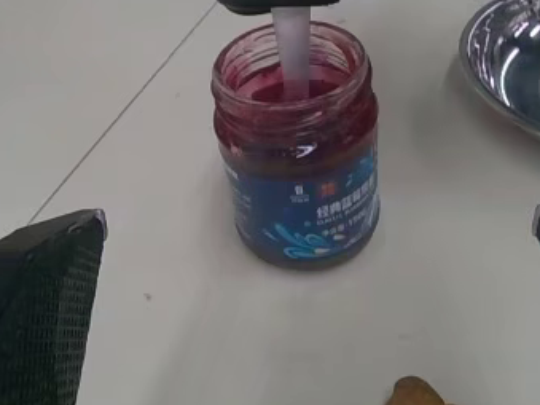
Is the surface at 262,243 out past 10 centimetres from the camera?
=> Yes.
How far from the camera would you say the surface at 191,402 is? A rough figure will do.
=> I'd say 23 centimetres.
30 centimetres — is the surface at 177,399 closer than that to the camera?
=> Yes.
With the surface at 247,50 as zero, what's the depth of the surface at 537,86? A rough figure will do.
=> 8 centimetres farther.
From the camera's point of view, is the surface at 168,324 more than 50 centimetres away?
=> No.
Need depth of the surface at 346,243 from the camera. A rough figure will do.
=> Maybe 24 centimetres.
